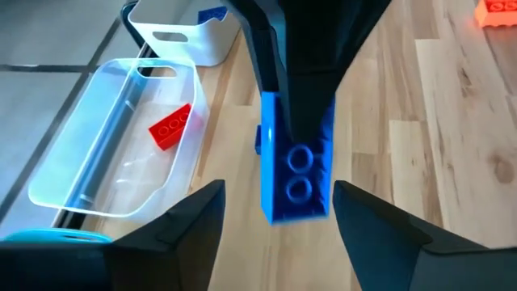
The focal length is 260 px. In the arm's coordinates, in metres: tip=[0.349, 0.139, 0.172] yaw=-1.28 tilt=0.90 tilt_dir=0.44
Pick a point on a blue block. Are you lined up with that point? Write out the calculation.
Blue block: pixel (295, 164)
Going straight down, the gripper lands at: (284, 193)
Offset right in the image ≈ 0.006 m
Offset up in the image ≈ 0.009 m
Image right, in the arm's axes = (cos(yaw), sin(yaw)) = (cos(-1.28), sin(-1.28)) = (0.287, -0.958)
Image up, in the arm's axes = (-sin(yaw), cos(yaw)) = (0.958, 0.287)
Move = offset right × image right + offset up × image up = 0.006 × (0.287, -0.958) + 0.009 × (0.958, 0.287) = (0.010, -0.003) m
New position = tip + move = (0.349, 0.139) + (0.010, -0.003) = (0.359, 0.136) m
Length of the move = √(0.010² + (-0.003)²) = 0.010 m
Lined up (within 0.02 m)? 0.010 < 0.02, so yes
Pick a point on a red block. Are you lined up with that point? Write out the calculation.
Red block: pixel (166, 130)
Going straight down, the gripper lands at: (284, 193)
Offset right in the image ≈ -0.165 m
Offset up in the image ≈ 0.156 m
Image right, in the arm's axes = (cos(yaw), sin(yaw)) = (cos(-1.28), sin(-1.28)) = (0.287, -0.958)
Image up, in the arm's axes = (-sin(yaw), cos(yaw)) = (0.958, 0.287)
Move = offset right × image right + offset up × image up = -0.165 × (0.287, -0.958) + 0.156 × (0.958, 0.287) = (0.102, 0.203) m
New position = tip + move = (0.349, 0.139) + (0.102, 0.203) = (0.451, 0.342) m
Length of the move = √(0.102² + 0.203²) = 0.227 m
Lined up (within 0.02 m)? 0.227 ≥ 0.02, so no
